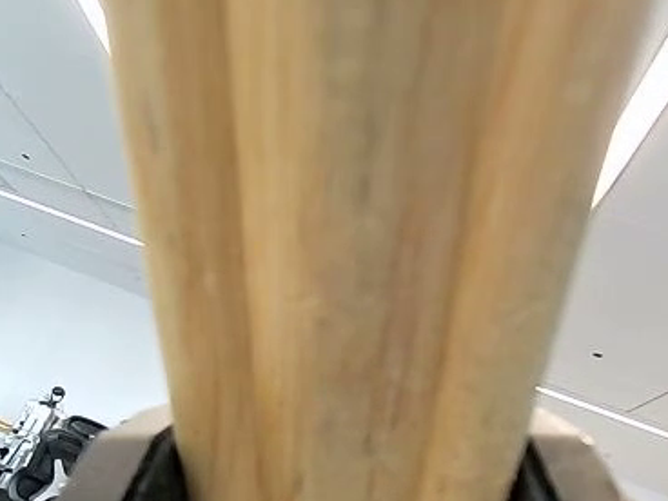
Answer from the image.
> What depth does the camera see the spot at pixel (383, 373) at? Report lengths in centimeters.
Around 5.9 cm
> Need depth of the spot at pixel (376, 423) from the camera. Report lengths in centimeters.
Around 6.1 cm
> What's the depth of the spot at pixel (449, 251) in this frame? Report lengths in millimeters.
Around 55 mm
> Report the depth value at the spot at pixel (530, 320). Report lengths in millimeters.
Around 57 mm
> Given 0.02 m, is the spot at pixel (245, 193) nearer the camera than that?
No
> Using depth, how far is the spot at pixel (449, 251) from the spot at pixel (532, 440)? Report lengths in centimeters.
Around 3.2 cm
